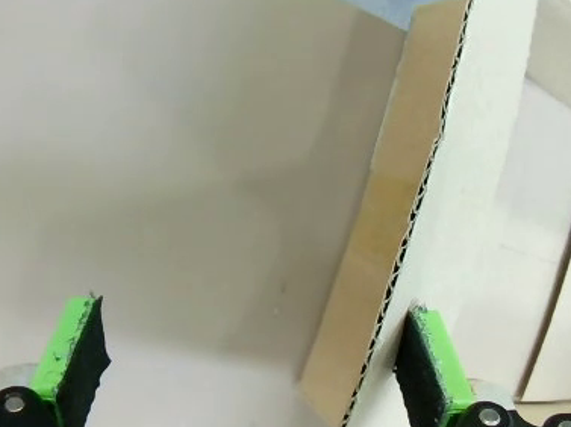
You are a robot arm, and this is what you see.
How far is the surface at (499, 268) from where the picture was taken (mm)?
around 394mm
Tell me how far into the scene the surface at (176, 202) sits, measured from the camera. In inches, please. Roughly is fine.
around 11in
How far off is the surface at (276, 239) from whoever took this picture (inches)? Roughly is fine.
around 12in
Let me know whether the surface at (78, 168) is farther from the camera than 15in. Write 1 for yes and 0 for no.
0
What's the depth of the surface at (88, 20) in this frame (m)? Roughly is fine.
around 0.25m
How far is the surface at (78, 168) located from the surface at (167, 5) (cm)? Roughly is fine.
around 10cm
